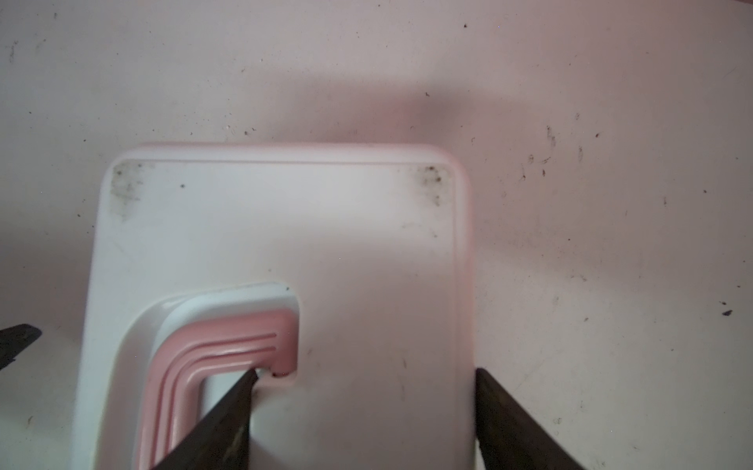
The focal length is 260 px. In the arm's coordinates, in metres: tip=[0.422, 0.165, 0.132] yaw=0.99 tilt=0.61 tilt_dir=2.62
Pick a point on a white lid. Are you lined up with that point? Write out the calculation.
White lid: pixel (285, 227)
Going straight down, the gripper lands at: (358, 384)
Offset right in the image ≈ -0.024 m
Offset up in the image ≈ 0.051 m
Image right, in the arm's axes = (cos(yaw), sin(yaw)) = (cos(0.99), sin(0.99)) = (0.549, 0.836)
Image up, in the arm's axes = (-sin(yaw), cos(yaw)) = (-0.836, 0.549)
Move = offset right × image right + offset up × image up = -0.024 × (0.549, 0.836) + 0.051 × (-0.836, 0.549) = (-0.056, 0.008) m
Goal = tip + move = (0.422, 0.165) + (-0.056, 0.008) = (0.366, 0.173) m
Length of the move = √((-0.056)² + 0.008²) = 0.057 m
Lined up (within 0.02 m)? 0.057 ≥ 0.02, so no
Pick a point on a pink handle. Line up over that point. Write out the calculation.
Pink handle: pixel (219, 353)
Going straight down, the gripper lands at: (358, 384)
Offset right in the image ≈ -0.049 m
Offset up in the image ≈ 0.011 m
Image right, in the arm's axes = (cos(yaw), sin(yaw)) = (cos(0.99), sin(0.99)) = (0.549, 0.836)
Image up, in the arm's axes = (-sin(yaw), cos(yaw)) = (-0.836, 0.549)
Move = offset right × image right + offset up × image up = -0.049 × (0.549, 0.836) + 0.011 × (-0.836, 0.549) = (-0.036, -0.035) m
Goal = tip + move = (0.422, 0.165) + (-0.036, -0.035) = (0.386, 0.130) m
Length of the move = √((-0.036)² + (-0.035)²) = 0.050 m
Lined up already (within 0.02 m)? 0.050 ≥ 0.02, so no
